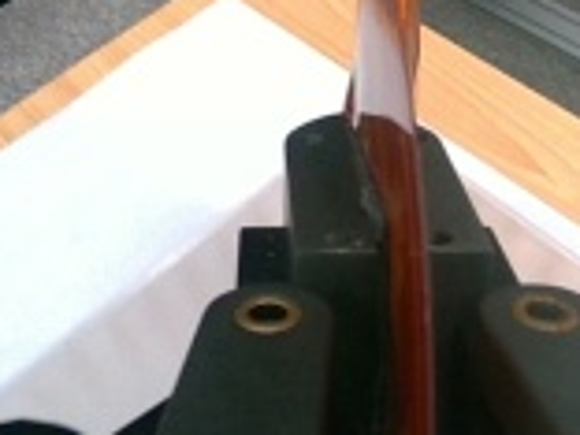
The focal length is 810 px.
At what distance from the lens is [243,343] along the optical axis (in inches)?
2.71

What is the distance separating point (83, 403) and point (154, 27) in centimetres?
26.5

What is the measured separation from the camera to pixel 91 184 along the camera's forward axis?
39.4 centimetres

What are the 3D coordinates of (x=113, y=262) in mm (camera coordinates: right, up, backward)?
(-80, -20, -368)

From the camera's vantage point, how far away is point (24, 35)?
1398 millimetres

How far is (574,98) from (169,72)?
0.917m

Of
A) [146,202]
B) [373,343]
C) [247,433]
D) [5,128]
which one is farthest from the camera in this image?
[5,128]

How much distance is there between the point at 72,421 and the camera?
0.260 m

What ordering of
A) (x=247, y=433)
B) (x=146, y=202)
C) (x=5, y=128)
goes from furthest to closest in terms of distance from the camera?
(x=5, y=128) > (x=146, y=202) > (x=247, y=433)

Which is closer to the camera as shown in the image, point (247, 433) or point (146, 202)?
point (247, 433)

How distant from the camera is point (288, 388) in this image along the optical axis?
64 mm

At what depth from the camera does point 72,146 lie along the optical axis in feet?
1.340

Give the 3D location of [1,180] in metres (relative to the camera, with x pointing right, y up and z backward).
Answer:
(-0.143, 0.019, -0.399)

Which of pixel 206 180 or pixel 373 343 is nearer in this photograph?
pixel 373 343

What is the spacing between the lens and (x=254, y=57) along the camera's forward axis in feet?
1.402

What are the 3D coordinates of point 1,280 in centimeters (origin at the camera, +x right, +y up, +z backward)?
(-13.1, -2.8, -36.9)

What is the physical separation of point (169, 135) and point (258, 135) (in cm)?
4.6

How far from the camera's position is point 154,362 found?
27.3 centimetres

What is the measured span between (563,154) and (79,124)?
0.243 meters

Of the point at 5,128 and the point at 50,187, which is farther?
the point at 5,128

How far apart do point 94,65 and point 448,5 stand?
997 millimetres

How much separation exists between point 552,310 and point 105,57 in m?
0.412

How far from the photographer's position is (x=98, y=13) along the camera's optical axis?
1411 millimetres
